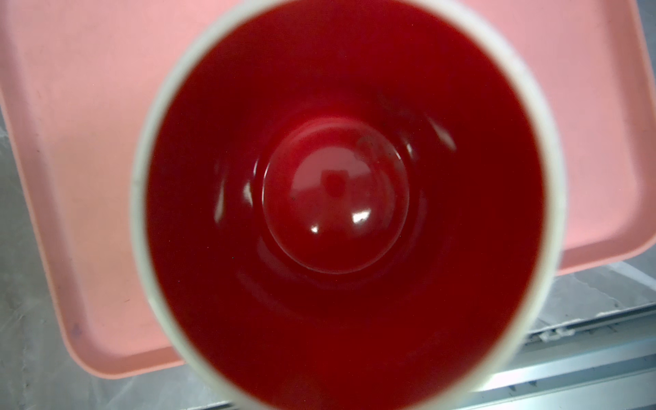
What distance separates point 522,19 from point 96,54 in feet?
0.904

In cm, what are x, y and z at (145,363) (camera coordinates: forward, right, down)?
(15.4, -11.6, 10.2)

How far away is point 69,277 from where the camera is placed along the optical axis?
6.35 inches

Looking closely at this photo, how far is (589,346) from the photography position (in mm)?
148

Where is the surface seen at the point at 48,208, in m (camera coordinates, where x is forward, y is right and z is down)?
(0.160, -0.188, 0.005)

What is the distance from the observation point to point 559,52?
0.136 m

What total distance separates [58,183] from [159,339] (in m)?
0.125

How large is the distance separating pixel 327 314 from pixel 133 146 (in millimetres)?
165

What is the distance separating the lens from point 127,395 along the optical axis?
16.8 cm

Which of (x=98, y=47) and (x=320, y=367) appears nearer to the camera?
(x=320, y=367)

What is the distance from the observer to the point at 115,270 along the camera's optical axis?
16.1cm

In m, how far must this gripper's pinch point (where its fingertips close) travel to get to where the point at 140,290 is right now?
0.141

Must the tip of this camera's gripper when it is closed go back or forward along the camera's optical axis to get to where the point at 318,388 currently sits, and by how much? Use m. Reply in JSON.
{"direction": "back", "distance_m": 0.033}

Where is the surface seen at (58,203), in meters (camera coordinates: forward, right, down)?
(0.162, -0.185, 0.002)

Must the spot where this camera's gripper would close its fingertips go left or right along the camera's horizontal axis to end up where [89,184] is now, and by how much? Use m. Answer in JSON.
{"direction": "left", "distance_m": 0.161}

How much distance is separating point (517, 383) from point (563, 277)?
0.072m

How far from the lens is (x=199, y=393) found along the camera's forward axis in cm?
16.5

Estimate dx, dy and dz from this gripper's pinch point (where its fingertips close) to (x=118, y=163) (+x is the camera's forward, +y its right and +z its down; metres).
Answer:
(0.065, -0.138, -0.075)

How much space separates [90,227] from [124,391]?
115 millimetres

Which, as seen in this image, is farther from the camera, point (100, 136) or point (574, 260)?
point (100, 136)

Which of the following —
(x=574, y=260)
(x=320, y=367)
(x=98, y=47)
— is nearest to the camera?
(x=320, y=367)

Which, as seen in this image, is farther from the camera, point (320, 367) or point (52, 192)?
point (52, 192)

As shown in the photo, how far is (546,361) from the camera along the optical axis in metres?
0.150

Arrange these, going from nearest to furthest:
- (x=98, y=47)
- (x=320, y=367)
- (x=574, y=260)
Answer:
(x=320, y=367) → (x=574, y=260) → (x=98, y=47)

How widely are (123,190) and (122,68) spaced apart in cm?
7.7

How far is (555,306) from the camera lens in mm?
144

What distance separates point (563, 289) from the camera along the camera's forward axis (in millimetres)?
144
